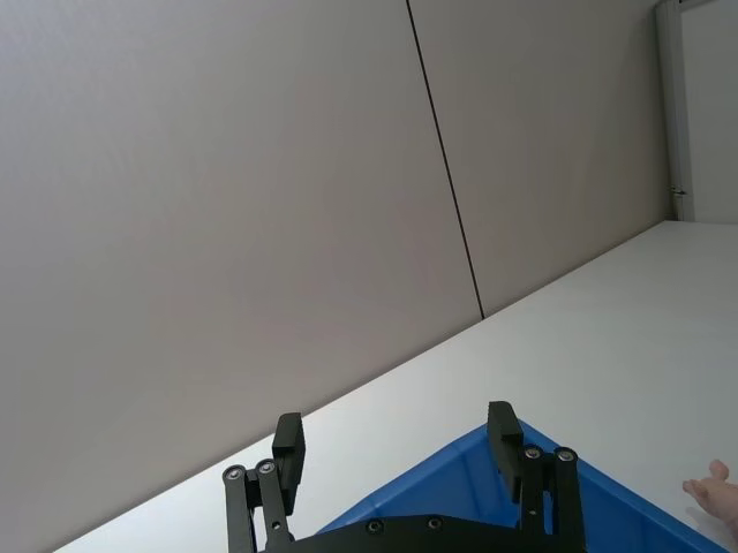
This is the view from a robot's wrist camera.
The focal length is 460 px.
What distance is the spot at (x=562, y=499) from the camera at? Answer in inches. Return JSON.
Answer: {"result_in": 5.2}
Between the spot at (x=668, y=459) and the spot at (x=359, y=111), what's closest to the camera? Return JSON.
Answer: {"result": "spot at (x=668, y=459)"}
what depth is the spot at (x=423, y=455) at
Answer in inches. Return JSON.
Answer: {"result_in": 17.3}
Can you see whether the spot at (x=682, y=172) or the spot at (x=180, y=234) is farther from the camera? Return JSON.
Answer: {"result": "spot at (x=682, y=172)"}
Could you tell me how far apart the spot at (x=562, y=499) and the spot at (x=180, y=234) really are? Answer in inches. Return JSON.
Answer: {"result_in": 16.6}
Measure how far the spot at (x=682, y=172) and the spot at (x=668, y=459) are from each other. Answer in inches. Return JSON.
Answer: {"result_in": 21.9}
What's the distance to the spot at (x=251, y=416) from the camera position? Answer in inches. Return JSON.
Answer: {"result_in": 20.3}
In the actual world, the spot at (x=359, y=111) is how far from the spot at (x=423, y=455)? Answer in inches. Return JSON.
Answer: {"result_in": 15.0}
